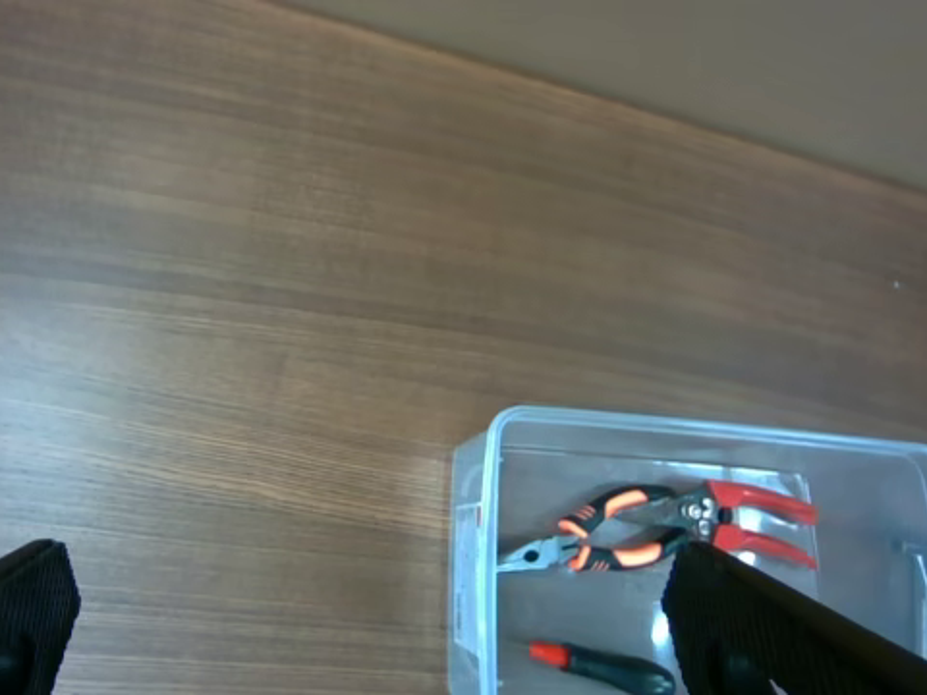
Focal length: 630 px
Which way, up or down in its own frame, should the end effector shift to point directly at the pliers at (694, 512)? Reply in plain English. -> The gripper should go down.
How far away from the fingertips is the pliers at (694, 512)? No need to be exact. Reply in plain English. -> It measures 0.41 meters.
